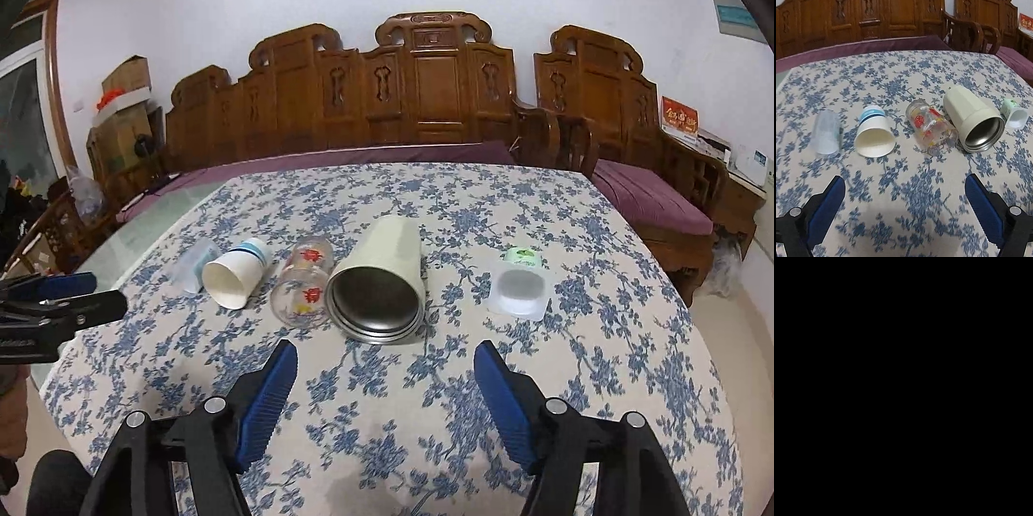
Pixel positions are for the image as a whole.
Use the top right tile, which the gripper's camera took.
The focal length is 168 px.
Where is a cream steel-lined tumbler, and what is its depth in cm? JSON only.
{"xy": [974, 119], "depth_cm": 26.7}
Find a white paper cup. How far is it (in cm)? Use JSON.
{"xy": [874, 131], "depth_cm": 27.2}
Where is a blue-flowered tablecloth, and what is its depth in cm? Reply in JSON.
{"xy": [906, 205], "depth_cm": 24.6}
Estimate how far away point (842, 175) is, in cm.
27.6
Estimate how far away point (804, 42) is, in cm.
103.0
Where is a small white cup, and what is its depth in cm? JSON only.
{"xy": [1014, 113], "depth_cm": 34.2}
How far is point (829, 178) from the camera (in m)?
0.269
